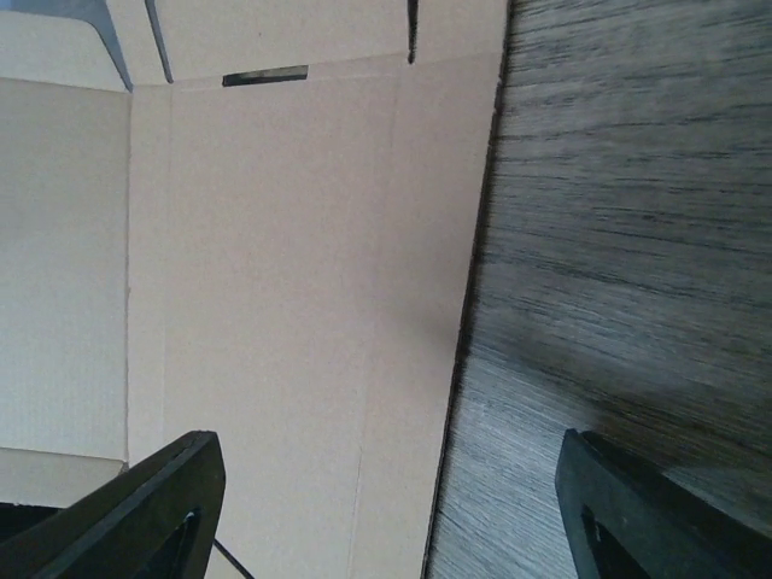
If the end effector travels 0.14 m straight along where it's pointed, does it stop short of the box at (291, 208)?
No.
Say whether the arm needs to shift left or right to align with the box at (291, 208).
Left.
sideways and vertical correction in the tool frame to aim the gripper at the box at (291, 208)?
Left 0.035 m / up 0.028 m.
